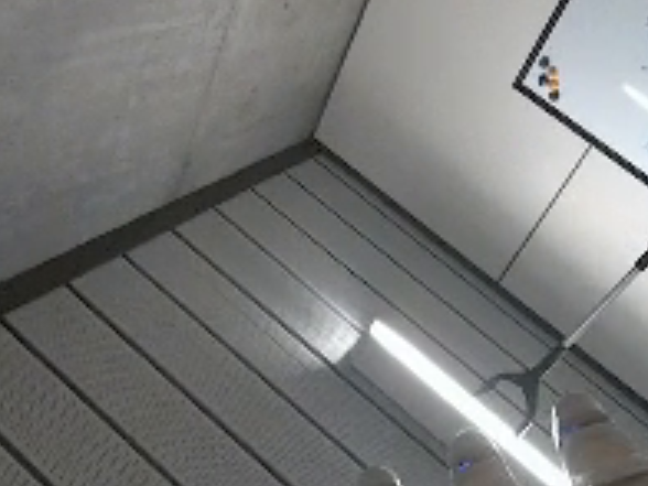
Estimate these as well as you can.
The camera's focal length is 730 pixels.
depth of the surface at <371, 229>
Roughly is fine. About 2.6 m.
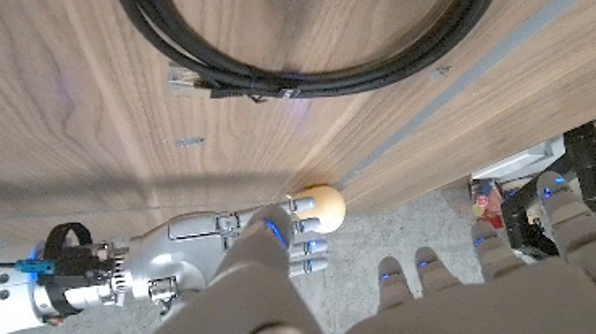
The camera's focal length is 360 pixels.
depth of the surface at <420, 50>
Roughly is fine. About 0.2 m.
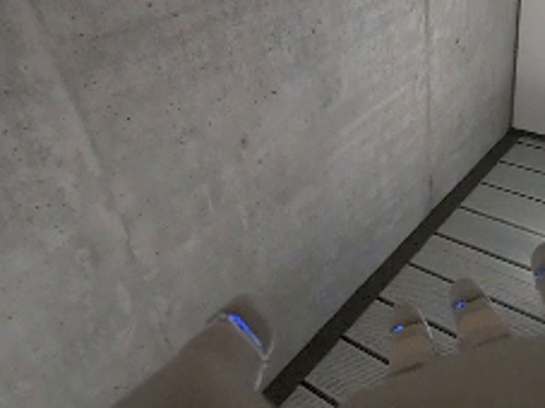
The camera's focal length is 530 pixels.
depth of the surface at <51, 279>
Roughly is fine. About 1.1 m.
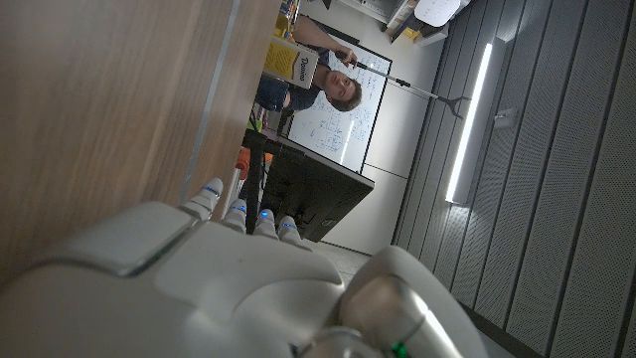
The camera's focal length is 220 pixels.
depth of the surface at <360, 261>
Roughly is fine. About 2.1 m.
